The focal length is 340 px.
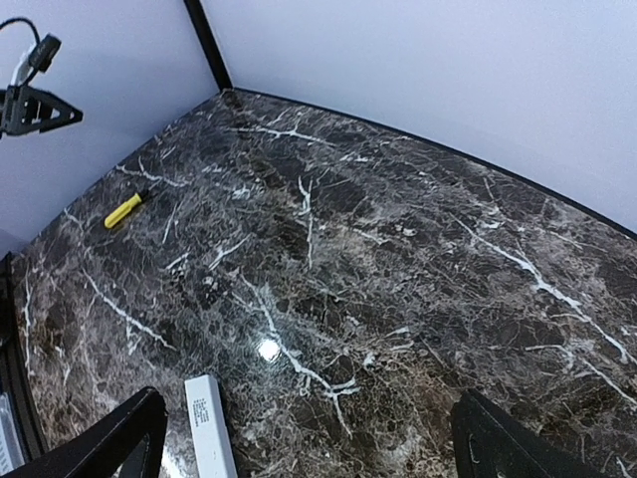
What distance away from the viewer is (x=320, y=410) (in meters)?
0.292

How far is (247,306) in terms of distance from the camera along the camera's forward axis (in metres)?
0.385

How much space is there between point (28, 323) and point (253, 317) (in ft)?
1.447

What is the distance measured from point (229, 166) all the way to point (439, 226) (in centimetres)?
36.3

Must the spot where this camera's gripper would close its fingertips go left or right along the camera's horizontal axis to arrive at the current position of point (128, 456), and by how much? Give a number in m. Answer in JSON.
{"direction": "left", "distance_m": 0.052}

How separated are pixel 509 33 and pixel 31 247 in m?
0.953

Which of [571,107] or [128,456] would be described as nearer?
[128,456]

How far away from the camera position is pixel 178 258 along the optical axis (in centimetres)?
45.9

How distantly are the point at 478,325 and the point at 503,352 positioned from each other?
1.52 inches

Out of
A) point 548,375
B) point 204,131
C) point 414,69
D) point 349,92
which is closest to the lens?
point 548,375

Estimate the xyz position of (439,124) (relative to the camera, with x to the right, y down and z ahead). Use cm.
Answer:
(20.8, -18.2, 49.5)

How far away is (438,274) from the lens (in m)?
0.355

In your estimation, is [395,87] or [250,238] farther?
[395,87]

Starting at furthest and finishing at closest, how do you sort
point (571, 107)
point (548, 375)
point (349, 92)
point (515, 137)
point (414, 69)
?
1. point (349, 92)
2. point (414, 69)
3. point (515, 137)
4. point (571, 107)
5. point (548, 375)

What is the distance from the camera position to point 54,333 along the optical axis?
0.421 metres

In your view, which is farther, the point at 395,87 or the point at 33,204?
the point at 33,204

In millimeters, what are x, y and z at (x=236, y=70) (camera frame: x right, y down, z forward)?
(-188, -441, 801)

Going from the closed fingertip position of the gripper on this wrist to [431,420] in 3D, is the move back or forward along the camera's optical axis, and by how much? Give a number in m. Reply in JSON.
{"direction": "forward", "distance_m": 0.169}

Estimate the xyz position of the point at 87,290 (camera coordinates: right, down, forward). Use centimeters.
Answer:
(-35.4, 8.1, 46.3)

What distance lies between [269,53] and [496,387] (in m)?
0.721

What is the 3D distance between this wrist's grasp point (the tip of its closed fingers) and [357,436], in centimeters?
21.9

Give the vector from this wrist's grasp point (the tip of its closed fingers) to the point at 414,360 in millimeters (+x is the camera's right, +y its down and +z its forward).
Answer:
(101, 64, 209)

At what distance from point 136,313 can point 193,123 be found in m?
0.486

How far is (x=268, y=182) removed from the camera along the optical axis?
1.703 ft

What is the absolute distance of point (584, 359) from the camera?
24.9cm

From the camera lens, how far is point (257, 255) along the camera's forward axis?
43.1 centimetres

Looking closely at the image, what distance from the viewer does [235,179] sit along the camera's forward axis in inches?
21.45
